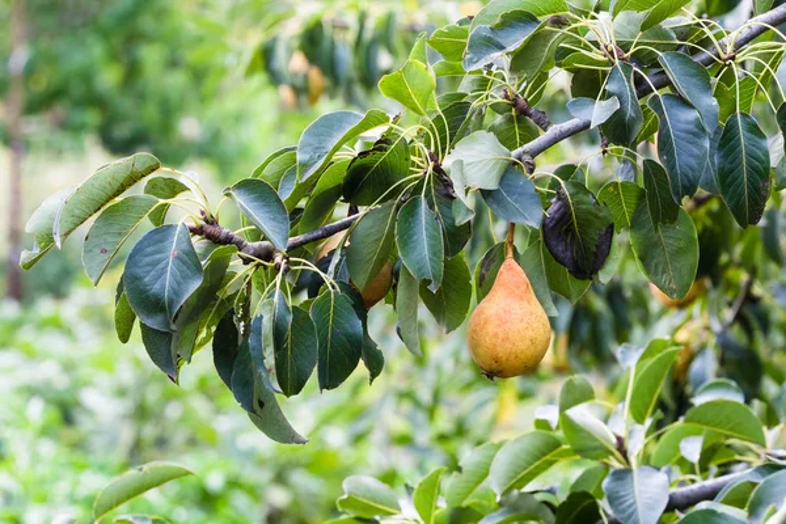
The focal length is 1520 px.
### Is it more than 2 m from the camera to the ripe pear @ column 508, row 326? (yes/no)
no

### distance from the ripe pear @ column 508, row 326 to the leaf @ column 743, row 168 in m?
It comes to 0.201 m.

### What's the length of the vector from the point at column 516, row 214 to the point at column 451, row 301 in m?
About 0.131 m.

